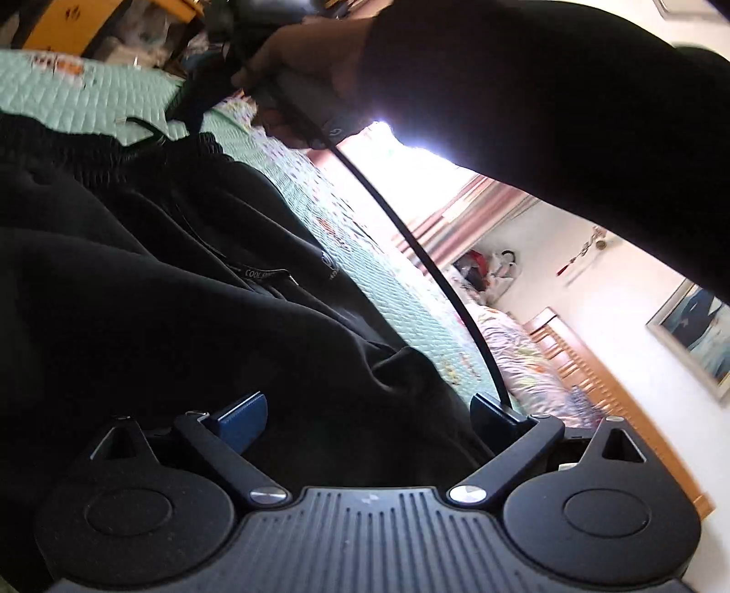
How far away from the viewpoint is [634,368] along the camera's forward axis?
60.73 inches

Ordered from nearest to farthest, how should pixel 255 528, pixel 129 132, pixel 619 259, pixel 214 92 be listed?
pixel 255 528
pixel 214 92
pixel 129 132
pixel 619 259

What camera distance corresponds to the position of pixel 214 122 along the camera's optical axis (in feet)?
1.703

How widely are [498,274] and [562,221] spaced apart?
81.4cm

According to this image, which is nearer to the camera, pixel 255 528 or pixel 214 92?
pixel 255 528

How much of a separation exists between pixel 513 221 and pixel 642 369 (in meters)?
1.634

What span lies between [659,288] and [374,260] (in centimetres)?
200.9

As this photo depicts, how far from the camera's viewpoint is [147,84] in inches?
13.44

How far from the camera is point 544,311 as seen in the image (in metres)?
2.104

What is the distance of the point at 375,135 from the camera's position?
213.5 centimetres

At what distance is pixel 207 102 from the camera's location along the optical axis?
7.62 inches

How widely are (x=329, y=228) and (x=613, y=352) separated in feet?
6.301

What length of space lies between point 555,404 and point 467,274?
1485 mm

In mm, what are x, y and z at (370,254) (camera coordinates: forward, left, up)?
(895, -2, 165)

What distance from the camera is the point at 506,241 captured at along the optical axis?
270.3 cm

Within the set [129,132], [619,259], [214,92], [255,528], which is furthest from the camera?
[619,259]

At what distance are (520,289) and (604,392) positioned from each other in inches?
49.13

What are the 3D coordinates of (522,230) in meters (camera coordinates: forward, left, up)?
(2.661, -1.316, 0.749)

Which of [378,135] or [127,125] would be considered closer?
[127,125]

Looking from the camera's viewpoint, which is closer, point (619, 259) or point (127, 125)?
point (127, 125)

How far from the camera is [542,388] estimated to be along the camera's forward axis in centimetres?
124.0

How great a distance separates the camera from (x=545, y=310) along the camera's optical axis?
211.2 cm

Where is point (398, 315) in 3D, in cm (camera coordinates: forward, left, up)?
(65.4, -5.6, 0.3)
